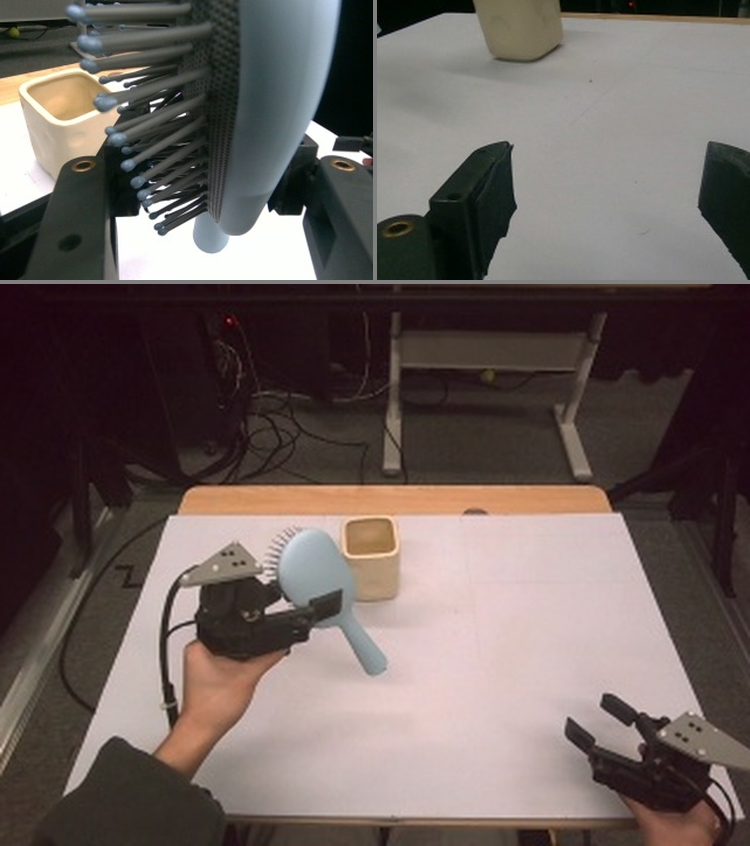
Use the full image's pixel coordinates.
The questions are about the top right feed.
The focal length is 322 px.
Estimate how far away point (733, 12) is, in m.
1.479
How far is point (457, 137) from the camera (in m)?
0.270
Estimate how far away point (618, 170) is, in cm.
21.2
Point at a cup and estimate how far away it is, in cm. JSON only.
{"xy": [516, 16], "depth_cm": 34.9}
